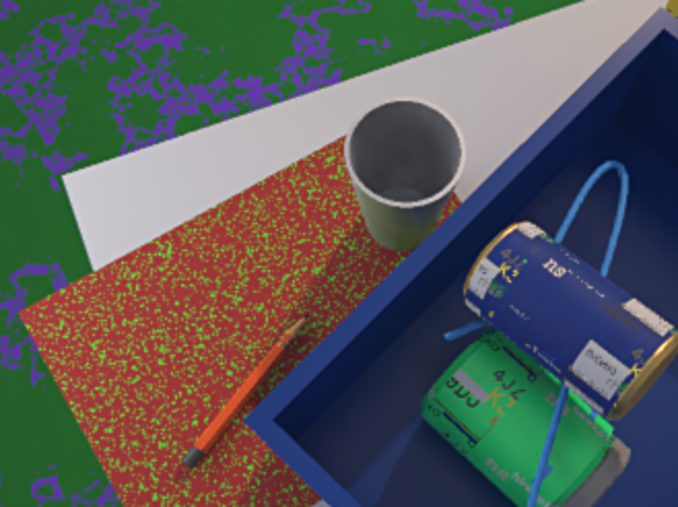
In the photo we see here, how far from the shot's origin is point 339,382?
52.8 centimetres

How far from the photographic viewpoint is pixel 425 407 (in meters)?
0.509

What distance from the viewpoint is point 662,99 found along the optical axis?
58.4 cm

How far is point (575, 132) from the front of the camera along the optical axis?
1.831 feet

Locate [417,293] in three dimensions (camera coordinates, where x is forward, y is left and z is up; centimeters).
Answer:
(52.2, -5.3, -2.8)

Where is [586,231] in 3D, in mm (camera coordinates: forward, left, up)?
(609, -198, 18)

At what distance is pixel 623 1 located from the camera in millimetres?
689

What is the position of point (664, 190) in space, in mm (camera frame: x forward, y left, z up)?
(618, -266, 52)

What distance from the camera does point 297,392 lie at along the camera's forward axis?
456 millimetres

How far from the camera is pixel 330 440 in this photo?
1.837 feet

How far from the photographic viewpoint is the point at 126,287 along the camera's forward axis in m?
0.614

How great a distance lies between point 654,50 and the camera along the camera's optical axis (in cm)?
55.6
